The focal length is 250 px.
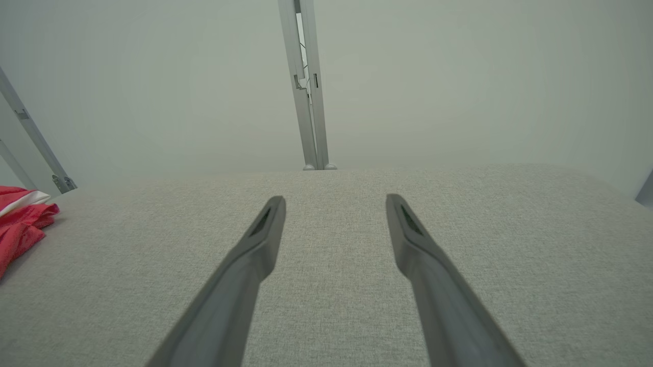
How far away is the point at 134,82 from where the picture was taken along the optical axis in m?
0.727

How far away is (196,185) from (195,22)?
0.453 m

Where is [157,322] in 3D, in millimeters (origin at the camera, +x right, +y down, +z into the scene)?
(-155, 129, 227)

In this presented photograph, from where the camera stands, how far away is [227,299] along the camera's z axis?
0.211 ft

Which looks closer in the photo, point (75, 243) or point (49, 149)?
point (75, 243)

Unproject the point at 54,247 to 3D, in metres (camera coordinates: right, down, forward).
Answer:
(-0.381, 0.092, 0.336)

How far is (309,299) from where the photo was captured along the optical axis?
232mm

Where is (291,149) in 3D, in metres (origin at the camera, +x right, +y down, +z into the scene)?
(-0.106, -0.101, 0.766)

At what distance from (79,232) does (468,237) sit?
53.2cm

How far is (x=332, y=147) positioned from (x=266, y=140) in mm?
201

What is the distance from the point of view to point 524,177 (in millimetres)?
384

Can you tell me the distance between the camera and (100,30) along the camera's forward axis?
0.666 metres

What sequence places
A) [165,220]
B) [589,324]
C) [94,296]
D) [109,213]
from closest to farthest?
[589,324] < [94,296] < [165,220] < [109,213]

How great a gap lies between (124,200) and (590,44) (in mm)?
1012

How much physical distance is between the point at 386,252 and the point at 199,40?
70.5 centimetres

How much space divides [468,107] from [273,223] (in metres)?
0.699

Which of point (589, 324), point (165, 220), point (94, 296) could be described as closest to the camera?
point (589, 324)

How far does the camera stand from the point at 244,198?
398 mm

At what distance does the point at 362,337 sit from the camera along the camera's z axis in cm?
20.0

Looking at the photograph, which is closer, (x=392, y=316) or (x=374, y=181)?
(x=392, y=316)

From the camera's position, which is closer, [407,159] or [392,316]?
[392,316]

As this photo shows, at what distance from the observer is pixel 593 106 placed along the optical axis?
0.595m

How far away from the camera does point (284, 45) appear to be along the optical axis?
2.055 feet
